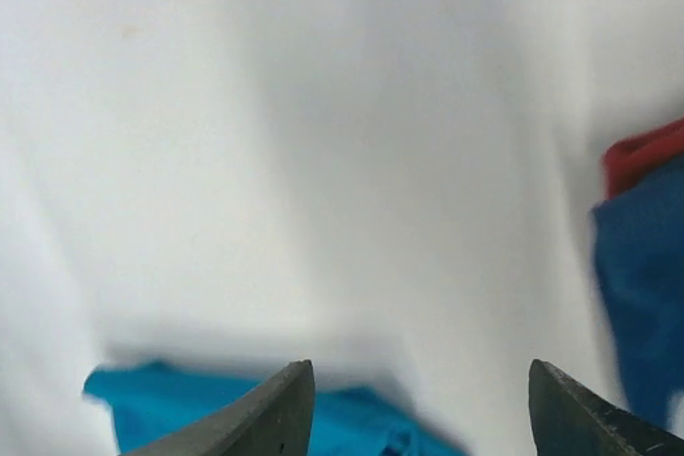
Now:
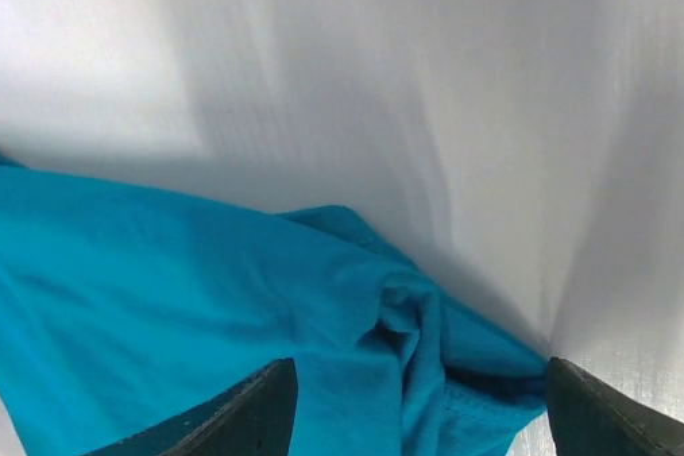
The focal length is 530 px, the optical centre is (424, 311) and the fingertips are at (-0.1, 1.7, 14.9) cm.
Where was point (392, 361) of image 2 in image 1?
out of view
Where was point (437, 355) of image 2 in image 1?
out of view
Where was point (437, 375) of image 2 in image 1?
out of view
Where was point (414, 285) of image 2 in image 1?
[405, 425]
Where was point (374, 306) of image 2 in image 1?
[384, 437]
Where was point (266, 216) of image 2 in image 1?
[326, 394]
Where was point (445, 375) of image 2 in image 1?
out of view
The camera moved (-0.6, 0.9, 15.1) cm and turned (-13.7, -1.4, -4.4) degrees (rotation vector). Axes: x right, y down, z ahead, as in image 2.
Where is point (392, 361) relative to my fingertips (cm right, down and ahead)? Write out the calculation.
In image 1: out of view, so can't triangulate
Depth ≈ 14.7 cm
Right of the camera = (x - centre x) × depth / focal length = (392 - 424) × 14.7 / 530 = -0.9 cm
Down from the camera = (y - centre y) × depth / focal length = (361 - 311) × 14.7 / 530 = 1.4 cm
Offset = (right, down, depth) - fingertips = (-0.9, 1.4, 14.7) - (-0.1, 1.7, 14.9) = (-0.8, -0.3, -0.2) cm
Between the fingers? yes
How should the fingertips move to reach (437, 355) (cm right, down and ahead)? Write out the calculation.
In image 1: out of view, so can't triangulate
Depth ≈ 14.9 cm
Right of the camera = (x - centre x) × depth / focal length = (437 - 424) × 14.9 / 530 = 0.4 cm
Down from the camera = (y - centre y) × depth / focal length = (355 - 311) × 14.9 / 530 = 1.2 cm
Offset = (right, down, depth) - fingertips = (0.4, 1.2, 14.9) - (-0.1, 1.7, 14.9) = (0.5, -0.5, 0.0) cm
Between the fingers? yes
